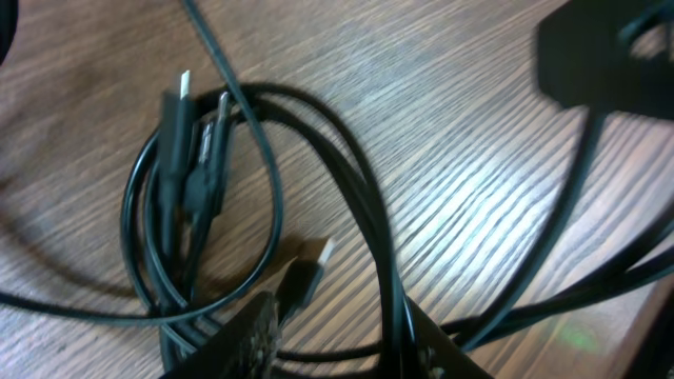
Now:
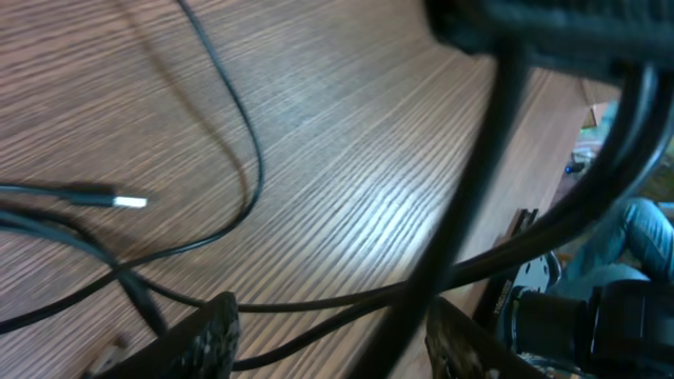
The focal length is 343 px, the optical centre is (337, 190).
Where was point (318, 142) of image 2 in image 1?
[389, 128]
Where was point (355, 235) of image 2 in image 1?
[440, 270]
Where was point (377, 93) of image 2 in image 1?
[486, 52]
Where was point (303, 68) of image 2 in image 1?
[370, 13]
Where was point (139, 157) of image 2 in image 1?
[97, 152]
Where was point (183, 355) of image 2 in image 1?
on the gripper
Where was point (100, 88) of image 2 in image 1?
[33, 44]
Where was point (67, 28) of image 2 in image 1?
out of view
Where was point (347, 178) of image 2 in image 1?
[431, 183]
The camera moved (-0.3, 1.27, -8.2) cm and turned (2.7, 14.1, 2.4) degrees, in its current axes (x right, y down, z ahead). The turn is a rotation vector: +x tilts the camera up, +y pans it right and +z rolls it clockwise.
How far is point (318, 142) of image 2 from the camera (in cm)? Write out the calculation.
Same point in image 1: (389, 128)
Lens distortion: small
Without the rotation = (389, 128) rotated by (-2.7, -14.1, -2.4) degrees = (302, 145)
Parallax in x = 302 − 318 = -16 px
Pixels from centre = 302 − 337 = -35 px
Depth = (focal length × move right − pixels from centre × move ahead) ÷ parallax = (343 × (-0.3) − (-35) × (-8.2)) ÷ (-16) = (-102.9 − 287) ÷ (-16) = -389.9 ÷ (-16) = 24.4 cm
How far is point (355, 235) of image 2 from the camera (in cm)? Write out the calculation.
Same point in image 1: (440, 270)
Lens distortion: small
Without the rotation = (440, 270) rotated by (-2.7, -14.1, -2.4) degrees = (357, 281)
Parallax in y = 281 − 235 = 46 px
Pixels from centre = 281 − 190 = 91 px
Depth = (focal length × move down − pixels from centre × move ahead) ÷ parallax = (343 × 1.27 − 91 × (-8.2)) ÷ 46 = (435.61 − (-746.2)) ÷ 46 = 1181.81 ÷ 46 = 25.7 cm
